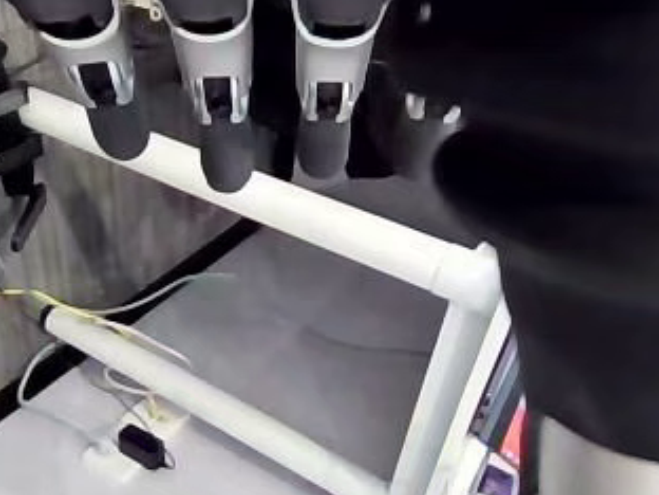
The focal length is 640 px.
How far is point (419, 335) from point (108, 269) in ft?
1.923

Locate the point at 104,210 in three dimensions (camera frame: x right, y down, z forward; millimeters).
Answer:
(-378, -61, 1051)

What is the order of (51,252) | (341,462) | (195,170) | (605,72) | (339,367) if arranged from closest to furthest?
(605,72) < (195,170) < (341,462) < (51,252) < (339,367)

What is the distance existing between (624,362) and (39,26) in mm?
123

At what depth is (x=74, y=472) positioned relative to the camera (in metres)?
0.871

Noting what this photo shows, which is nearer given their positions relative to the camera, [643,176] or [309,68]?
[643,176]

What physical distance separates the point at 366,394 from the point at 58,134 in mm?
624

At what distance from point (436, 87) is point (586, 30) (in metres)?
0.024

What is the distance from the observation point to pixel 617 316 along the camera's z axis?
86 millimetres

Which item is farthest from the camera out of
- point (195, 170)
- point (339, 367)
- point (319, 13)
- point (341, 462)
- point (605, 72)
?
point (339, 367)

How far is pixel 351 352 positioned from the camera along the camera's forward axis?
114.2cm

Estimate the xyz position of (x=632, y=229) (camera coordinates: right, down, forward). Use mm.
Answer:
(35, -2, 75)

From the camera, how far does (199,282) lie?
4.097 feet

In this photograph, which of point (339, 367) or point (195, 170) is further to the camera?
point (339, 367)

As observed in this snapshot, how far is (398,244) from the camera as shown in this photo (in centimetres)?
67.8

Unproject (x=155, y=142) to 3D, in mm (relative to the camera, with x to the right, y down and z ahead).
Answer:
(-209, -125, 758)

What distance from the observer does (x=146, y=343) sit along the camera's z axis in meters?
1.018

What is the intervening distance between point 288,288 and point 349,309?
0.132m

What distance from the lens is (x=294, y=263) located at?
4.419 feet

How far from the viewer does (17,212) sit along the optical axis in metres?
0.851

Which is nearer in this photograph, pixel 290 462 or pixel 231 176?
pixel 231 176

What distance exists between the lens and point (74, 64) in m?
0.141

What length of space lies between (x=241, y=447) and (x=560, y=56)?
95.6cm
